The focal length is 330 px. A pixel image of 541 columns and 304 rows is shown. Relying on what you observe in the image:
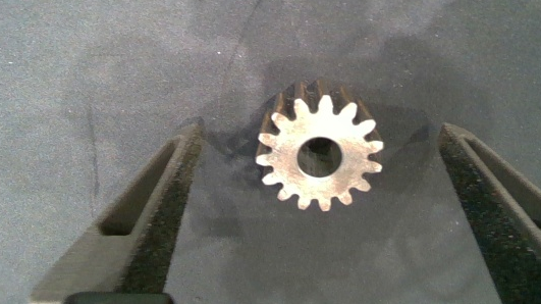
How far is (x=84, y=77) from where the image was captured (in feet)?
0.42

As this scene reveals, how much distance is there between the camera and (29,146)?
0.14 meters

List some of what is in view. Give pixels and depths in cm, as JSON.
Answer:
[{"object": "smaller gear", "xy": [321, 157], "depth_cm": 12.0}]

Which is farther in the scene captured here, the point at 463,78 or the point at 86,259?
the point at 463,78

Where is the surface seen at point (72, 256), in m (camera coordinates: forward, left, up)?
(0.073, 0.042, -0.022)

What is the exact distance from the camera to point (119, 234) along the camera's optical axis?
0.08 metres

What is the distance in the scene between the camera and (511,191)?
88mm

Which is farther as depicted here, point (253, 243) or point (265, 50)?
point (253, 243)

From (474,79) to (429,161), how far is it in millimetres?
36

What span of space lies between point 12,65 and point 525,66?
7.43 inches

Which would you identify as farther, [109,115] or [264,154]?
[109,115]

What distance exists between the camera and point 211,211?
0.15 metres

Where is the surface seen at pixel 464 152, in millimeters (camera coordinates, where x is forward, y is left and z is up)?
(103, -62, 0)

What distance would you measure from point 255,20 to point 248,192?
70mm

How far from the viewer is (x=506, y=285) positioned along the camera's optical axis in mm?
82

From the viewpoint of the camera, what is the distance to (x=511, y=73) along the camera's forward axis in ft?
0.38

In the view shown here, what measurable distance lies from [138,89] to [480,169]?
12.1 centimetres

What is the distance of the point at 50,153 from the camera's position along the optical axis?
0.470 feet
